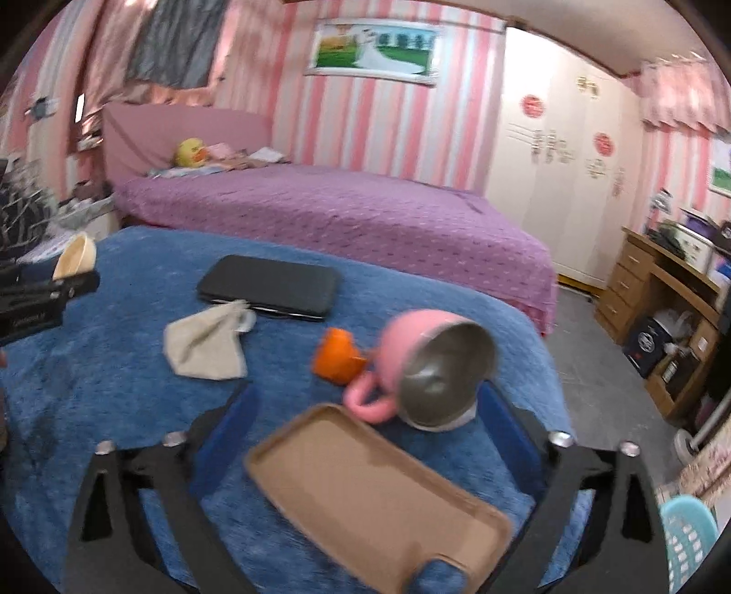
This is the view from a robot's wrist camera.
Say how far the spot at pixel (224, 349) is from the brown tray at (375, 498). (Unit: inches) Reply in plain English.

From the spot at pixel (224, 349) to the brown tray at (375, 498) it is 6.0 inches.

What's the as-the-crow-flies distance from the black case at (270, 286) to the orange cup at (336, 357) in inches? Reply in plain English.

Taking depth into account, the black case at (270, 286) and the orange cup at (336, 357) are 5.1 inches apart.

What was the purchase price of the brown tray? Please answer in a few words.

The photo cannot show that.

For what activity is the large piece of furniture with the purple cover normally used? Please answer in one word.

Sleeping

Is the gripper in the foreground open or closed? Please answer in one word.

Open

